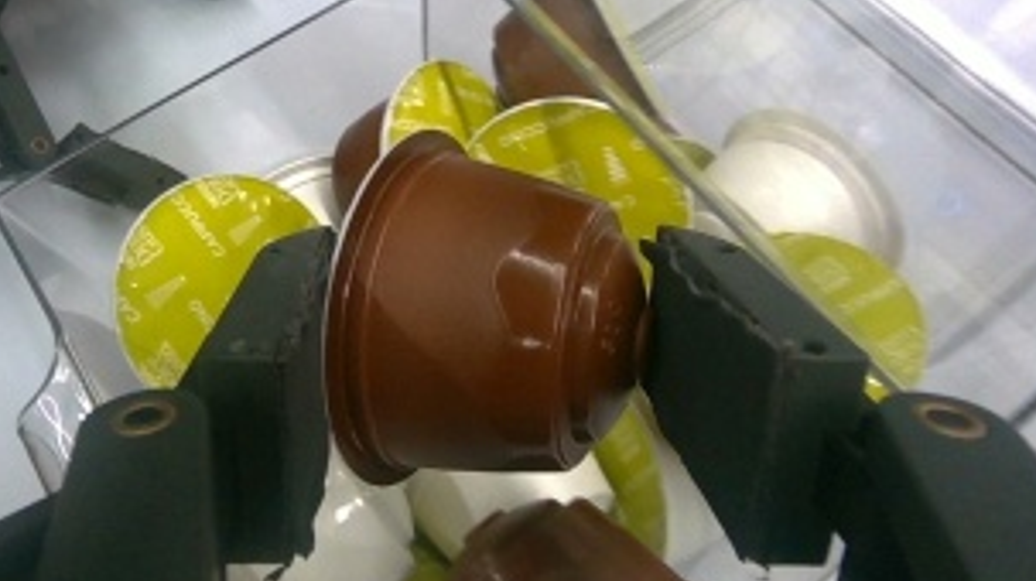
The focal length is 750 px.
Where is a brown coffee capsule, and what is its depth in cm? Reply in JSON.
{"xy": [487, 299], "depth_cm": 8.7}
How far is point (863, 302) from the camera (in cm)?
14.4
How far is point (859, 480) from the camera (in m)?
0.068
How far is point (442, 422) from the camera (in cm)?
8.9
